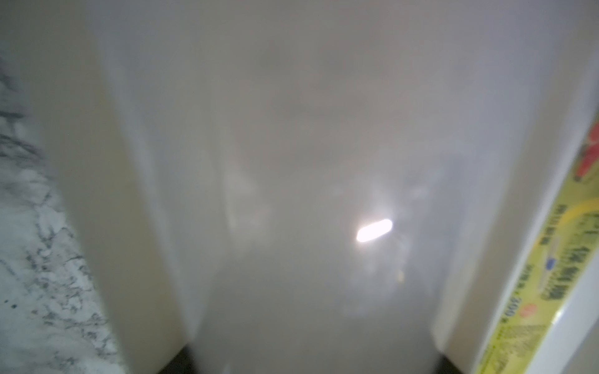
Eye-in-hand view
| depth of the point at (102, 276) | 11.8 centimetres. |
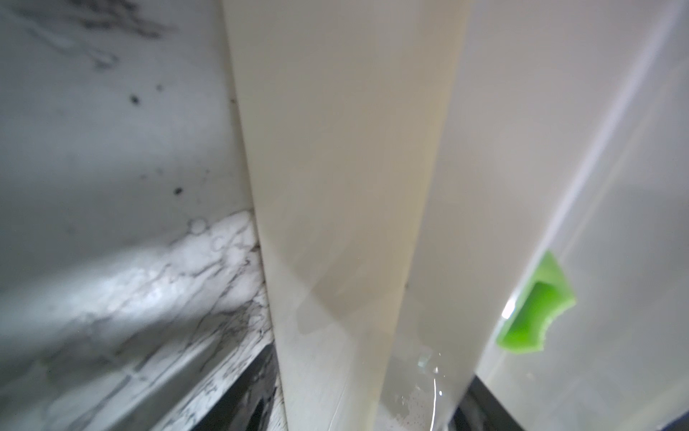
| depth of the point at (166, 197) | 5.2 centimetres. |
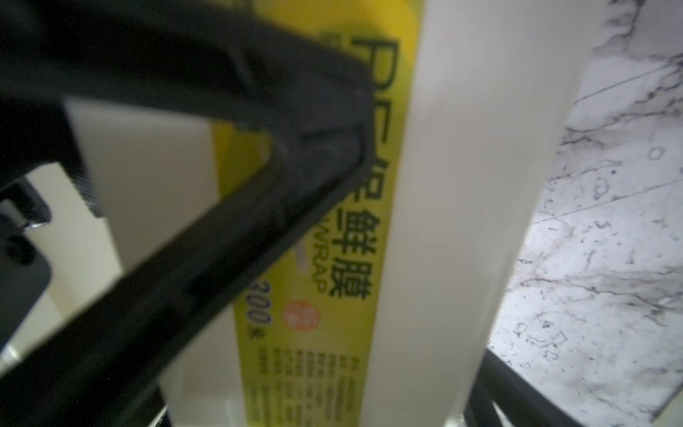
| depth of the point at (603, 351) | 14.9 centimetres. |
